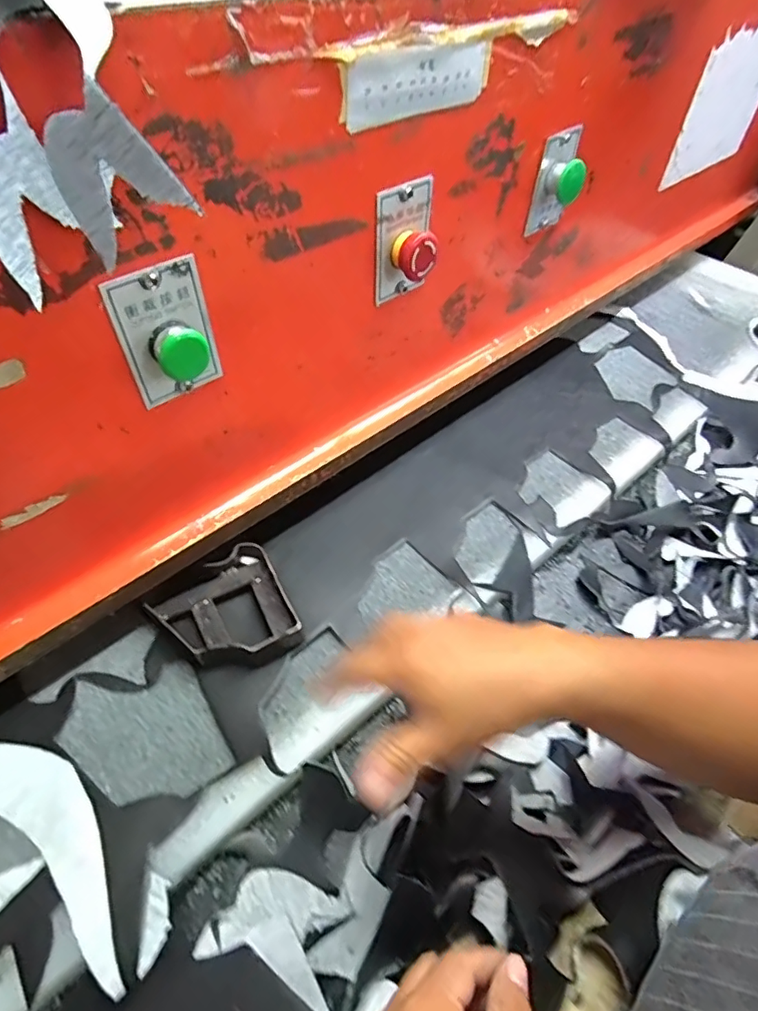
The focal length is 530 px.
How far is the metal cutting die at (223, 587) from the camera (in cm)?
46.6
